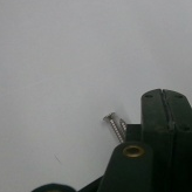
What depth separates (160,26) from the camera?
0.15m

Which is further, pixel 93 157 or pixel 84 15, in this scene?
pixel 84 15

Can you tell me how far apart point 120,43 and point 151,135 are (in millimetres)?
87

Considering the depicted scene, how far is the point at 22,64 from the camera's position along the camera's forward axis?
0.15 metres

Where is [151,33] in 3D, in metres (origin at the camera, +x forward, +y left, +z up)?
(0.151, -0.034, 0.038)

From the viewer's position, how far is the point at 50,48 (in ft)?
0.51

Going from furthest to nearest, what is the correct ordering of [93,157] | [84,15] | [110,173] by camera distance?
[84,15] > [93,157] > [110,173]

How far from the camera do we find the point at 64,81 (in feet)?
0.48

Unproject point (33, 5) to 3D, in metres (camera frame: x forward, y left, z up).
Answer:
(0.170, 0.038, 0.057)

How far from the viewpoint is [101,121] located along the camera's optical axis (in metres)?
0.14

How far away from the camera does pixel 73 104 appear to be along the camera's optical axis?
14.2 centimetres

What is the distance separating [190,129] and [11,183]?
9.6 cm

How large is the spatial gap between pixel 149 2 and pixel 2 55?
0.09m

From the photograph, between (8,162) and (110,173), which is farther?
(8,162)

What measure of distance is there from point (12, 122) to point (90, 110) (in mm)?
41

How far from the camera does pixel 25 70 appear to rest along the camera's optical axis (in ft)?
0.50

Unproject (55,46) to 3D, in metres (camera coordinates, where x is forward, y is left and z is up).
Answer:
(0.156, 0.023, 0.029)

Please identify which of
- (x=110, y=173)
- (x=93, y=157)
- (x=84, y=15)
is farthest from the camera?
(x=84, y=15)

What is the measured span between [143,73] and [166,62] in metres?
0.01

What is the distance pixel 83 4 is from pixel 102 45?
33 millimetres

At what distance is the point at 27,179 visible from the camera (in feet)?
0.43

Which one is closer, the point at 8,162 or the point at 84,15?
the point at 8,162

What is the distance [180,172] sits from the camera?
7.6 centimetres
